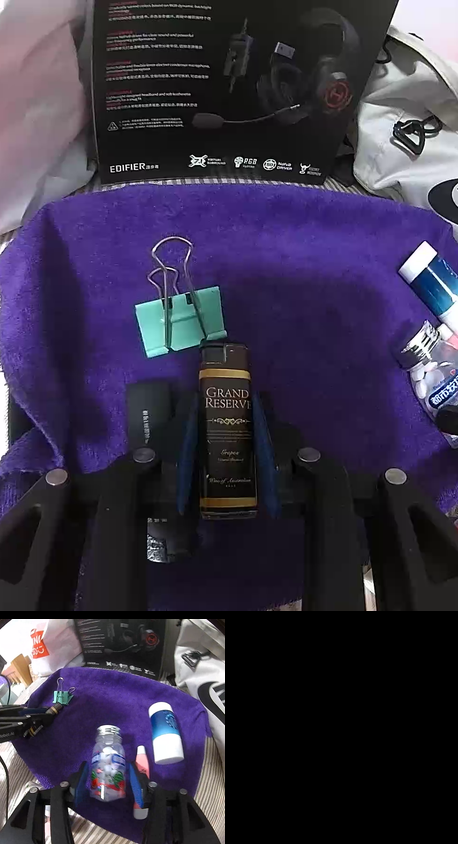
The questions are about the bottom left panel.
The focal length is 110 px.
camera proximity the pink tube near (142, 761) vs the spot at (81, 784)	spot at (81, 784)
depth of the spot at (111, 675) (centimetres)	18
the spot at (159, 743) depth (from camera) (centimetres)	11
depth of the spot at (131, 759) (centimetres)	13
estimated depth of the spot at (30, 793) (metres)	0.05
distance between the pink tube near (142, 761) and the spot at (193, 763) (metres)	0.07
